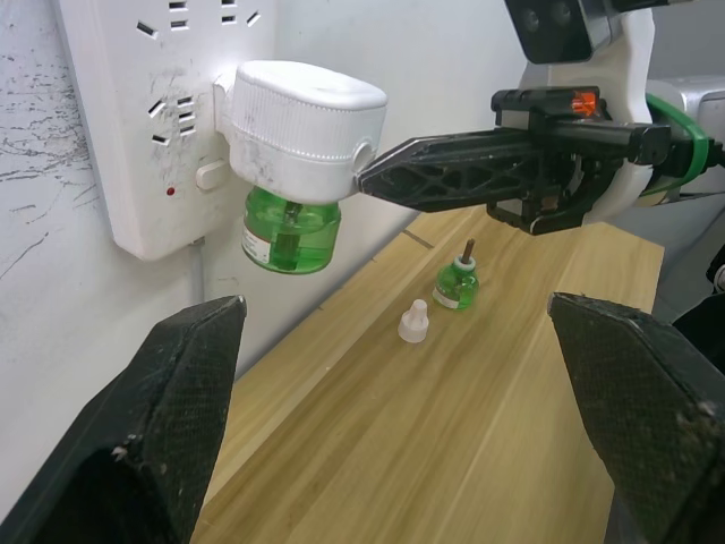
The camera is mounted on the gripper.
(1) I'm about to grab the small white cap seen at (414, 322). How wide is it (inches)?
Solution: 1.0 inches
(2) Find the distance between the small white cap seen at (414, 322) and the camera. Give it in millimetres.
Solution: 412 millimetres
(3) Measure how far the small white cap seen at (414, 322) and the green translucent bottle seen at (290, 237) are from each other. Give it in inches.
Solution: 9.7 inches
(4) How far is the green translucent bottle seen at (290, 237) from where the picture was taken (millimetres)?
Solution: 186 millimetres
